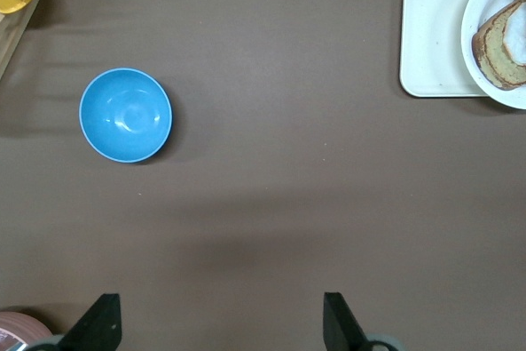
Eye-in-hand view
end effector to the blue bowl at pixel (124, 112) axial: 38.1 cm.
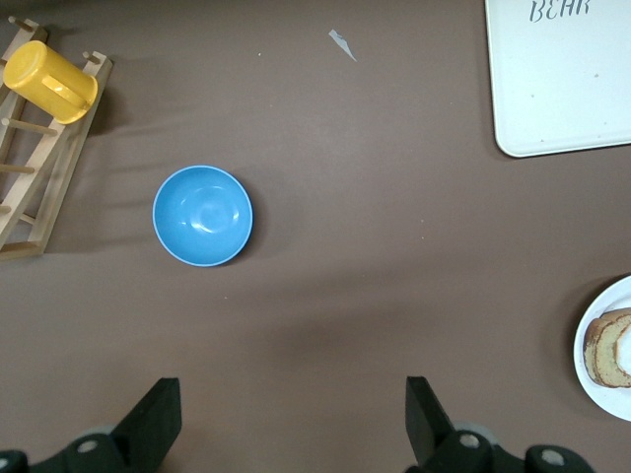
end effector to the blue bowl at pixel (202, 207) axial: 39.0 cm.
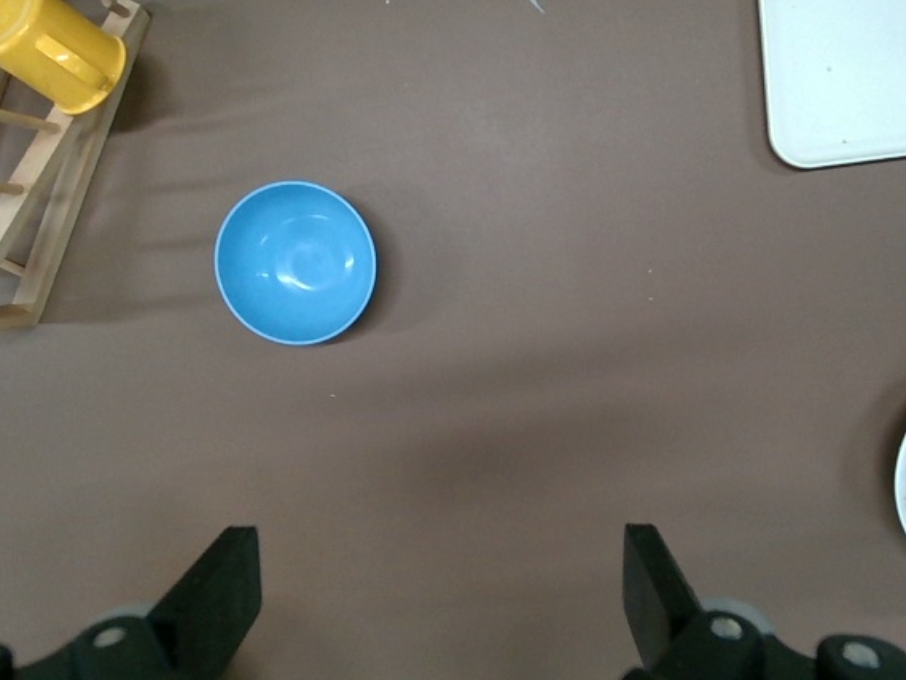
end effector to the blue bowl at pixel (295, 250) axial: 39.0 cm.
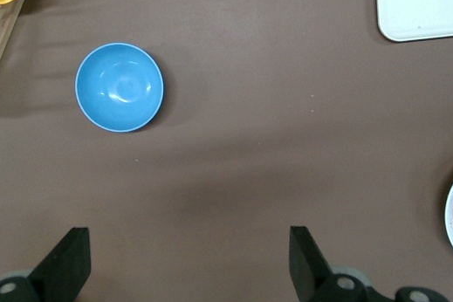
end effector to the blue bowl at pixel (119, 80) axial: 39.3 cm.
